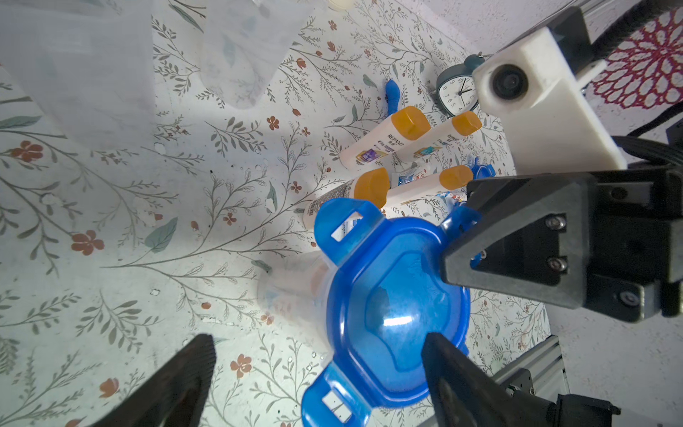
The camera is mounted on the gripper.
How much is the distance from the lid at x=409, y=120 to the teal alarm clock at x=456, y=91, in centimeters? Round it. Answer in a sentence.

A string stretched from the lid at x=409, y=120 to the teal alarm clock at x=456, y=91 would measure 31 centimeters.

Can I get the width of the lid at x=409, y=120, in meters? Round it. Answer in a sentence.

Width-wise, the lid at x=409, y=120 comes in at 0.03 meters.

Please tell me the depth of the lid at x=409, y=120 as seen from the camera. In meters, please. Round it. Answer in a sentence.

The z-distance from the camera to the lid at x=409, y=120 is 0.25 meters.

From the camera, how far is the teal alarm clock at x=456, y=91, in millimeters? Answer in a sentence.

In this image, the depth of the teal alarm clock at x=456, y=91 is roughly 472 millimeters.

